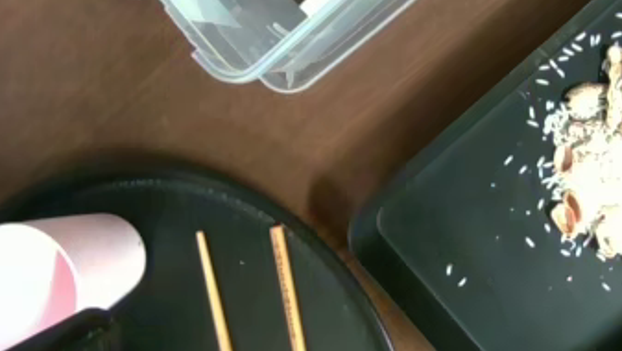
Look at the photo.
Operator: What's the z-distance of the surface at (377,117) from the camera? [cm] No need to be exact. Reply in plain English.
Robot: About 38 centimetres from the camera.
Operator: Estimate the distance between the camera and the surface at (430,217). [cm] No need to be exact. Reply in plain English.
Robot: Roughly 37 centimetres from the viewpoint.
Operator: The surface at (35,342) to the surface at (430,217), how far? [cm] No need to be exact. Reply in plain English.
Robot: Around 31 centimetres.
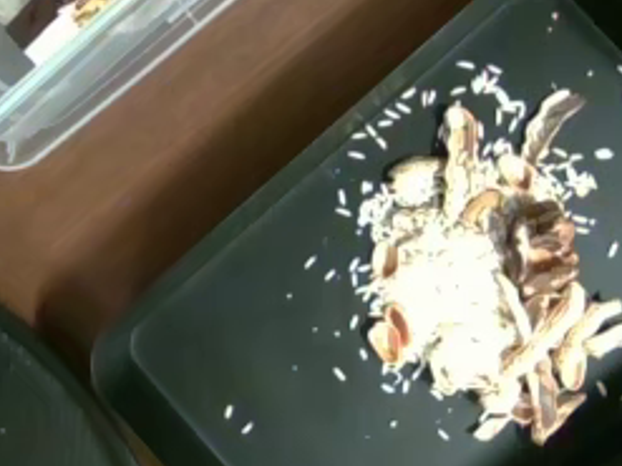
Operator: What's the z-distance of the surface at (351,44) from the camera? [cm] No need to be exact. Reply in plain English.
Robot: About 37 centimetres from the camera.
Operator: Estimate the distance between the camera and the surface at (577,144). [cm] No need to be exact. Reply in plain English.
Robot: Roughly 37 centimetres from the viewpoint.
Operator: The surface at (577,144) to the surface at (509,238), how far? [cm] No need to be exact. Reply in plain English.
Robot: Around 5 centimetres.
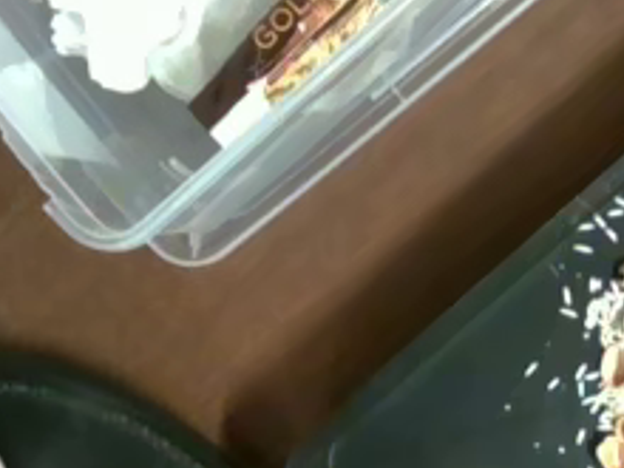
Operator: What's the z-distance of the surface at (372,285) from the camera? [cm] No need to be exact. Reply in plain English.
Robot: About 38 centimetres from the camera.
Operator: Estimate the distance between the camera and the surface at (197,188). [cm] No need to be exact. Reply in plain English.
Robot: Roughly 29 centimetres from the viewpoint.
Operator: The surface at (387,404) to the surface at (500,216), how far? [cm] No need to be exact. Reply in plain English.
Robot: Around 9 centimetres.
